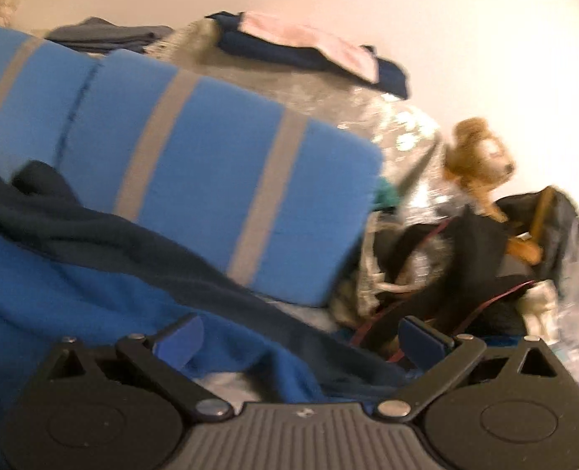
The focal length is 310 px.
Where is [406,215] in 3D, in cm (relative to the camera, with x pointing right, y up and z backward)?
(22.1, 3.8, -56.0)

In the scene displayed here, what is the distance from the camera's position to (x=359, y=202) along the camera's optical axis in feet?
1.825

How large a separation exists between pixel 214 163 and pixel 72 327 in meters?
0.327

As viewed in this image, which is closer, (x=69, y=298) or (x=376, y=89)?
(x=69, y=298)

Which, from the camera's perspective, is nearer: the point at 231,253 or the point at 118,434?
the point at 118,434

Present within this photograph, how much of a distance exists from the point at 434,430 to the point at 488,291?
501 millimetres

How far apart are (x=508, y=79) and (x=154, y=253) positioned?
101.6 cm

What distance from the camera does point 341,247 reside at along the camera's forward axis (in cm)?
56.2

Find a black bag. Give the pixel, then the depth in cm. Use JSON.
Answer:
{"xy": [450, 262], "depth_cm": 51.0}

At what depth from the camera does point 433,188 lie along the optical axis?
1.936ft

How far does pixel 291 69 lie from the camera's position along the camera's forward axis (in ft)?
1.875

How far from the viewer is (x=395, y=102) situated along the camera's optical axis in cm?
63.4

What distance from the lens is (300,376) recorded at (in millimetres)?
359

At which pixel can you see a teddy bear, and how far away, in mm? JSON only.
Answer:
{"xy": [479, 161], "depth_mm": 717}

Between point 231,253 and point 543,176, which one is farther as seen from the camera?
point 543,176

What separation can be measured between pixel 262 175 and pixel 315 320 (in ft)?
0.898

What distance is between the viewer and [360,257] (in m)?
0.578

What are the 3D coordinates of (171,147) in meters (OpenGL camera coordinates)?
(-0.192, 0.143, -0.468)

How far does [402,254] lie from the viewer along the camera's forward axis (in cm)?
53.1
